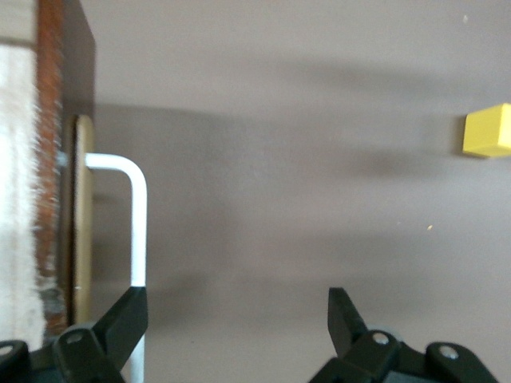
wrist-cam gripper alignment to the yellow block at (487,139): Right 28 cm, then up 11 cm
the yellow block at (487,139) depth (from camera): 36 cm
